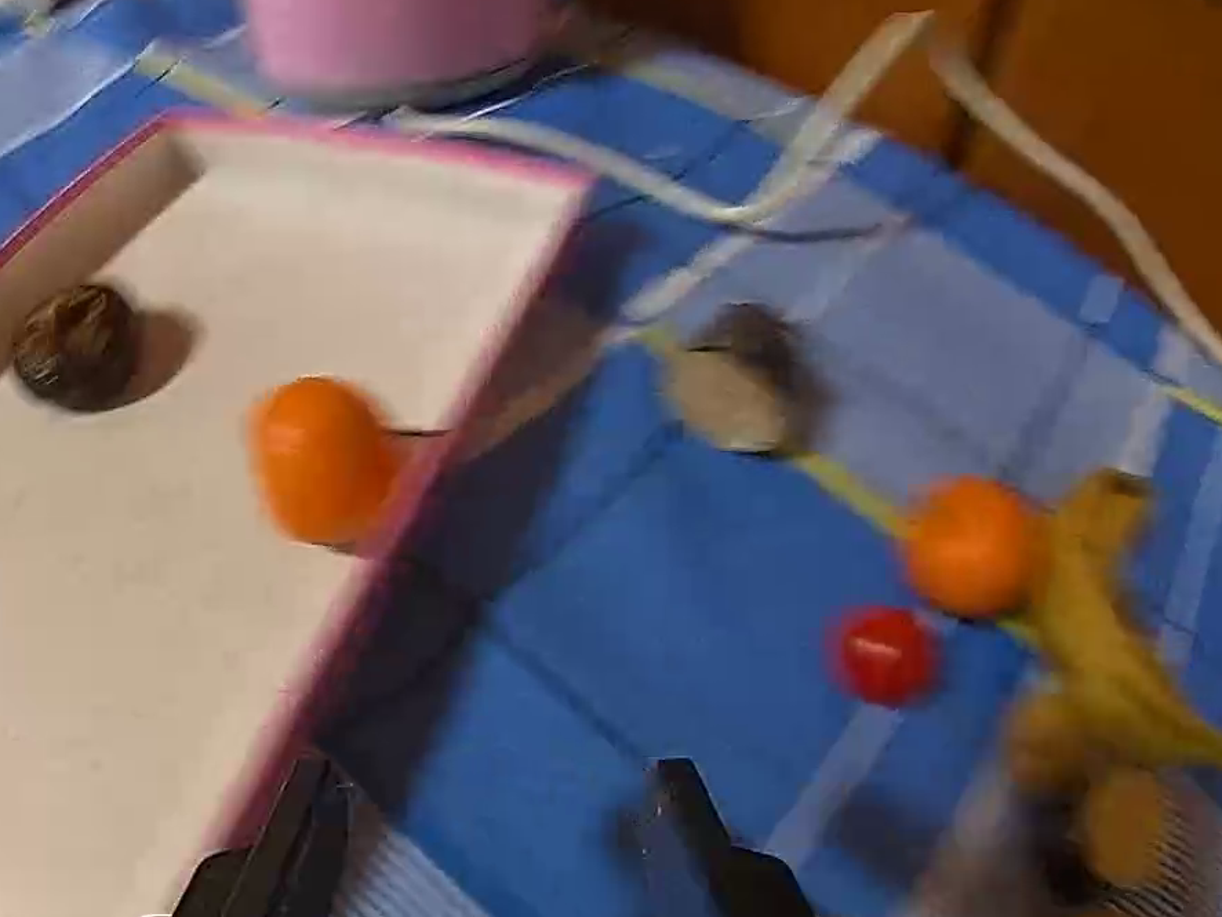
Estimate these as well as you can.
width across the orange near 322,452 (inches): 1.3
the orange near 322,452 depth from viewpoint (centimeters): 19.5
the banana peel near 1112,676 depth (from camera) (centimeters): 16.7
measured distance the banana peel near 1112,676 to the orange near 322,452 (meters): 0.202
